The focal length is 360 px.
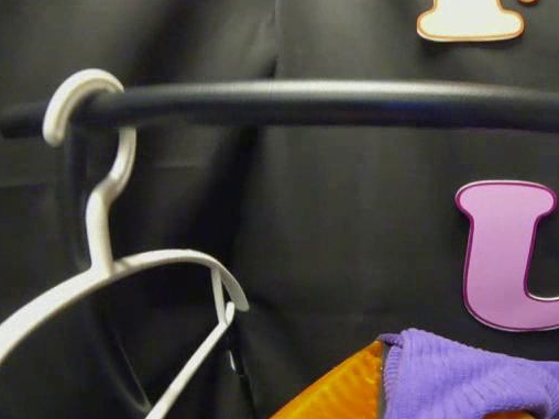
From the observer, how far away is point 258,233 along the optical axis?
1.685 feet

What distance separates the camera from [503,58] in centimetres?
39.5

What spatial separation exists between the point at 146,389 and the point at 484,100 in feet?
1.41

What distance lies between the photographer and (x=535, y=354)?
1.405ft

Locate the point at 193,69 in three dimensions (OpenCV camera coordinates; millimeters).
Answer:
(-111, -174, 372)

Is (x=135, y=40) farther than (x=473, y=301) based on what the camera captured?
No

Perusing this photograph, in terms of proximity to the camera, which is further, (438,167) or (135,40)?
(438,167)

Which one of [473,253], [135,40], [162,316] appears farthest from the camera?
[473,253]

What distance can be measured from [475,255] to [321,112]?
1.435 feet

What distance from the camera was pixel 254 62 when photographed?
0.45 meters

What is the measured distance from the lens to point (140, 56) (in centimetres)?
30.4

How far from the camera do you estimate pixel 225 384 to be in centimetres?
53.0

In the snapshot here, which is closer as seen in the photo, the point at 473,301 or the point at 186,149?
the point at 186,149

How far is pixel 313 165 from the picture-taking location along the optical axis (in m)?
0.48

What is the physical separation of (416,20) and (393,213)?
0.35 m

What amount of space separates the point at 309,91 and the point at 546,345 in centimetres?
60.4

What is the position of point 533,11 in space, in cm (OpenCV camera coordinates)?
(37.1, -36.1, 36.1)

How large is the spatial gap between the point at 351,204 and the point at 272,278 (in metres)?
0.17

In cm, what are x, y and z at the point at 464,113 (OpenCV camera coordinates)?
(5.6, -3.4, 9.4)

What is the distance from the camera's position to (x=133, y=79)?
30.4cm

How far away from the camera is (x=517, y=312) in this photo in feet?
1.41

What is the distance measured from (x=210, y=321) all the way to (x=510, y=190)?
473 mm

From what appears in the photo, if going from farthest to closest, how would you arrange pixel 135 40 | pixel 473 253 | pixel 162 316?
pixel 473 253 → pixel 162 316 → pixel 135 40
